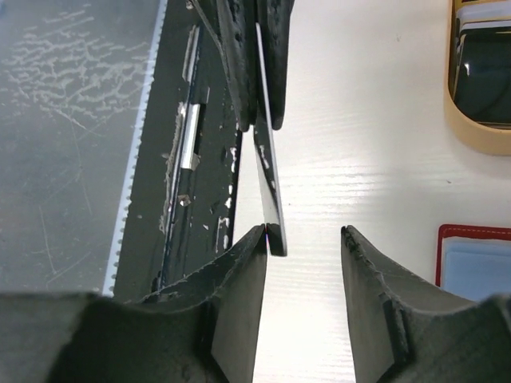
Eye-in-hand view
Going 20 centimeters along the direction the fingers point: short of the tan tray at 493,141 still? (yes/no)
no
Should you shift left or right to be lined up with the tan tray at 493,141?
right
